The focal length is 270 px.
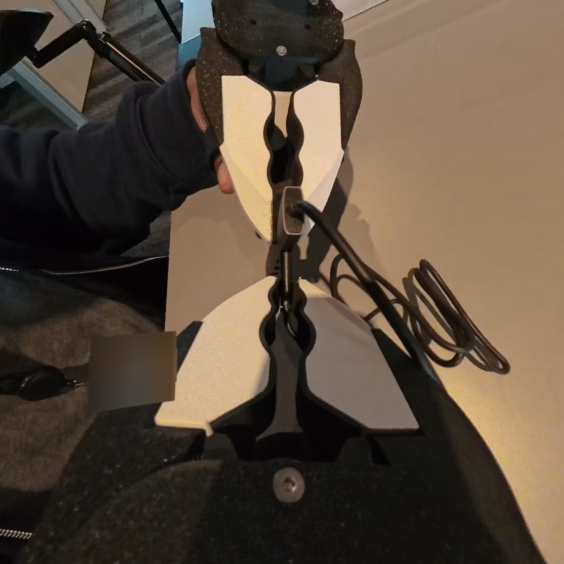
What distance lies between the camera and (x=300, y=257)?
0.236 m

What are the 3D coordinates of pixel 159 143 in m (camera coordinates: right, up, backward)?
(-0.117, 0.131, -0.267)

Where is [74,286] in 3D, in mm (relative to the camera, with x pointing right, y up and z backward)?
(-226, -6, -297)

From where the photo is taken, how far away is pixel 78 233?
1.164 ft

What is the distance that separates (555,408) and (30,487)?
37.0 centimetres

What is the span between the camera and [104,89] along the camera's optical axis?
2.182 m

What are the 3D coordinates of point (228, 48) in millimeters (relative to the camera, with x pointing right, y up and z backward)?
(-29, 126, -155)

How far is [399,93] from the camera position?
0.870 ft

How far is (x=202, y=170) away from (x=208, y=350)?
0.819 feet

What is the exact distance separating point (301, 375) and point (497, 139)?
25.7cm

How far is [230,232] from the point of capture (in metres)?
0.273

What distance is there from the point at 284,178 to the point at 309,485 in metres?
0.201

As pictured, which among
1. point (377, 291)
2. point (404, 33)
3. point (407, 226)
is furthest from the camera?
point (404, 33)

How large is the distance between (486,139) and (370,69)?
0.144 meters

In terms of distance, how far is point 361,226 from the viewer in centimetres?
22.8

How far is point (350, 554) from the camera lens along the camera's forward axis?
0.039 m

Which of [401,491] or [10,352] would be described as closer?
[401,491]

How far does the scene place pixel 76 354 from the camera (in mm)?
281

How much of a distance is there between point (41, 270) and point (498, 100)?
1.450 ft

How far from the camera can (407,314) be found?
191 millimetres

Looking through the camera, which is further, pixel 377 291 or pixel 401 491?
pixel 377 291

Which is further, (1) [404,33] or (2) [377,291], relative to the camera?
(1) [404,33]

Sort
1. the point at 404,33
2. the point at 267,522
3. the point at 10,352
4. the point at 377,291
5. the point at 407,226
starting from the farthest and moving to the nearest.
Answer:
the point at 404,33, the point at 10,352, the point at 407,226, the point at 377,291, the point at 267,522
